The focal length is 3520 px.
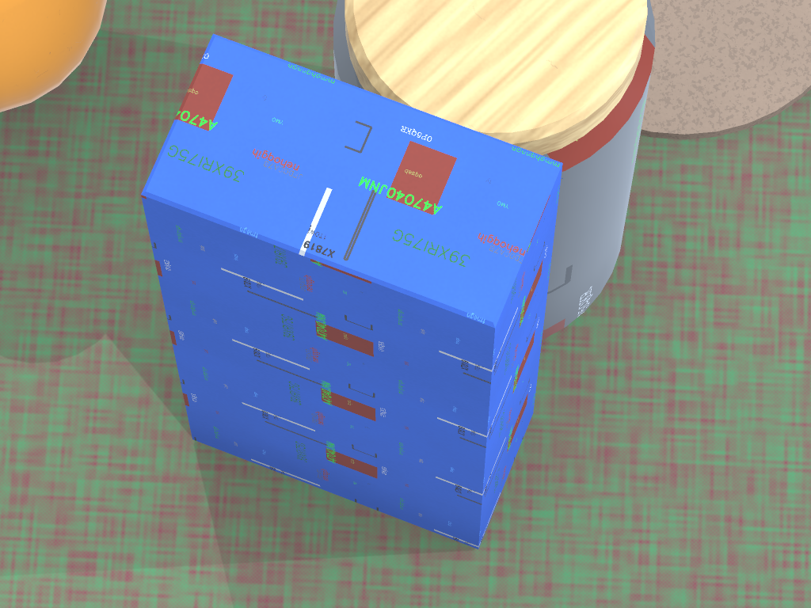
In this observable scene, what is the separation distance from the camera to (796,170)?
3.070 ft

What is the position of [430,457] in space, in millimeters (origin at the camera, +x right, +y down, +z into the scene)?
(6, 36, 839)

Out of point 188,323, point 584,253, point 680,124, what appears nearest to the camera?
point 188,323

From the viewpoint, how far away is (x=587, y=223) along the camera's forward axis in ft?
2.771

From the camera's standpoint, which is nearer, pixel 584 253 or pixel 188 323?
pixel 188 323

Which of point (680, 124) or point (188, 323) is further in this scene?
point (680, 124)

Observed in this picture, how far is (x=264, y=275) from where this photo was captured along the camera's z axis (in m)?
0.755

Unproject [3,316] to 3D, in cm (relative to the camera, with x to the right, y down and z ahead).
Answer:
(-10.5, 0.3, 92.3)

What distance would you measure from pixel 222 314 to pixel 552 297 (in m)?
0.118

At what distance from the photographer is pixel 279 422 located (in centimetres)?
86.2

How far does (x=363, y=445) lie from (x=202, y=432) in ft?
0.213

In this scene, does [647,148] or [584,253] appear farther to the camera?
[647,148]

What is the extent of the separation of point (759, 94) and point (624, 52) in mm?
161

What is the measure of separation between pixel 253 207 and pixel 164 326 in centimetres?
19.2

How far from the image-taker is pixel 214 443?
90.7cm

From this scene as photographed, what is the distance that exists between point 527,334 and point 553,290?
0.070 m

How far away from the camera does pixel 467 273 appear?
0.730 m

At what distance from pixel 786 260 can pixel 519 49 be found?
0.168 metres

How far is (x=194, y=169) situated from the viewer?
73.7cm

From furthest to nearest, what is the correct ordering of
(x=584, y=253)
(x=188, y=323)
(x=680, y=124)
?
(x=680, y=124) → (x=584, y=253) → (x=188, y=323)

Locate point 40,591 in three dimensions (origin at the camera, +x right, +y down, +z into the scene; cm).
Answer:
(-9.3, 7.4, 90.0)

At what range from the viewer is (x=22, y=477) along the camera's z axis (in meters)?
0.910

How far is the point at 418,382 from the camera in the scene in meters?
0.785
